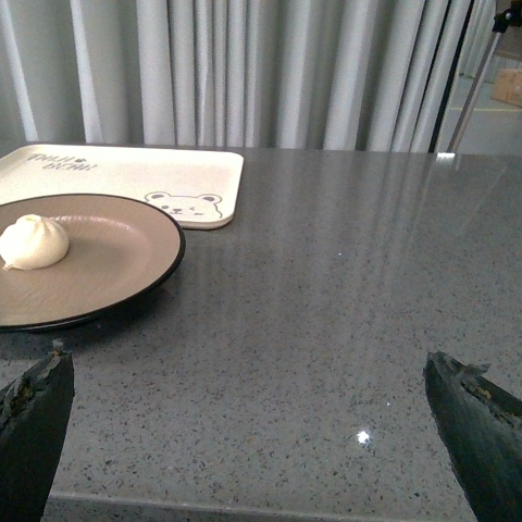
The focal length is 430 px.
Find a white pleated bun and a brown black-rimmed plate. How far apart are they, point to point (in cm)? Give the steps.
White pleated bun: pixel (33, 240), depth ~ 36.4 cm
Brown black-rimmed plate: pixel (107, 272), depth ~ 37.4 cm
Offset across the image ~ 6.6 cm
Depth offset = 37.4 - 36.4 = 1.0 cm
Straight-line distance = sqrt(offset across the image**2 + depth offset**2) = sqrt(6.6**2 + 1.0**2) = 6.7 cm
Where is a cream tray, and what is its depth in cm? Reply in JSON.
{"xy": [107, 174], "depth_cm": 65.2}
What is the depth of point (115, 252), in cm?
39.9
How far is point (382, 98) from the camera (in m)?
0.736
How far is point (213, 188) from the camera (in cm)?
60.1
